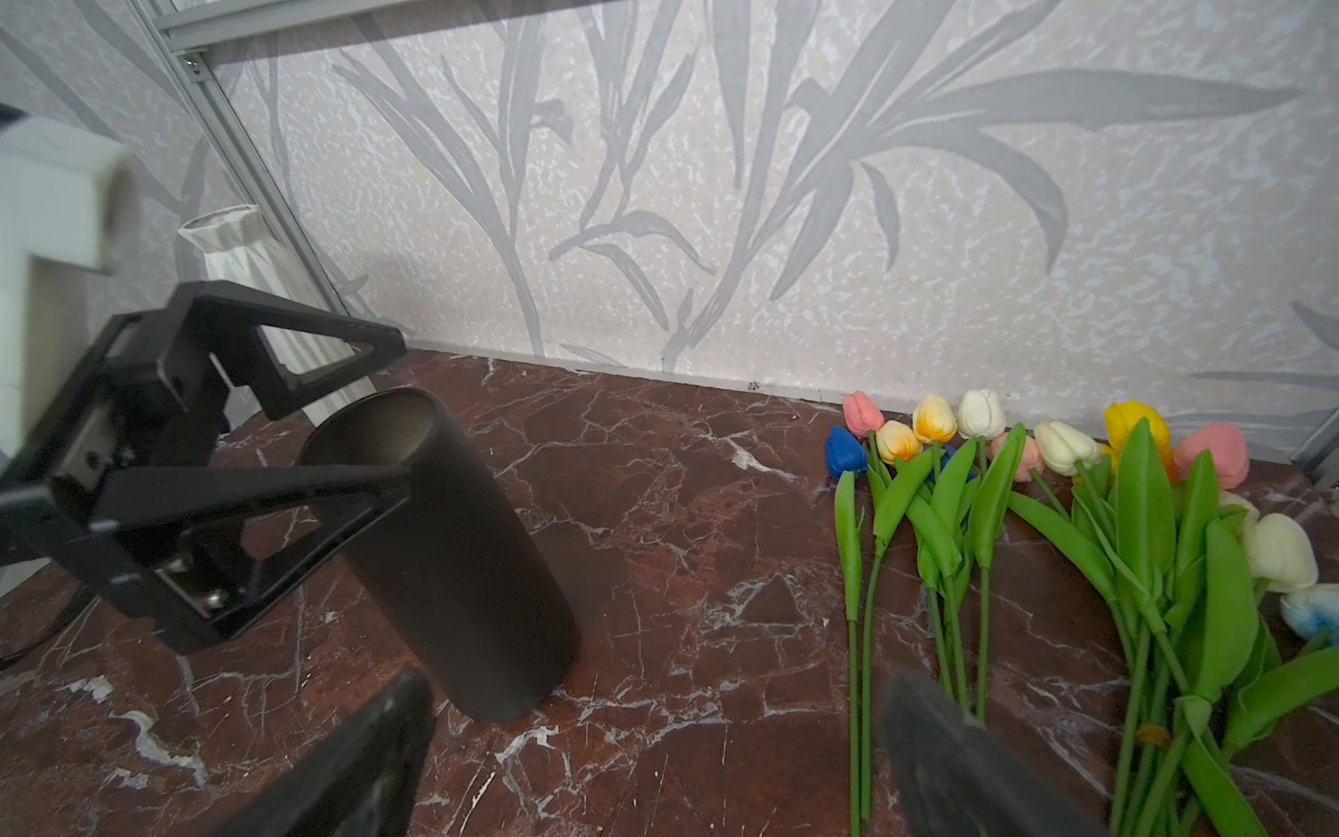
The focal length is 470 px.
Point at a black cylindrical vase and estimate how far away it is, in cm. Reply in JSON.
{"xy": [448, 565], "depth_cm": 23.4}
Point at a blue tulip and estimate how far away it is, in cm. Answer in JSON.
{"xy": [844, 451], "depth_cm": 42.1}
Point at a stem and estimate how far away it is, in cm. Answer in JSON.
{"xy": [1146, 635], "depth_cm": 29.3}
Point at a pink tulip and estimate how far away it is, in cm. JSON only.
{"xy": [862, 413], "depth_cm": 45.2}
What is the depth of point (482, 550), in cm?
24.7
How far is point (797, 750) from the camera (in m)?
0.292
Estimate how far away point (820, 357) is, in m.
0.538
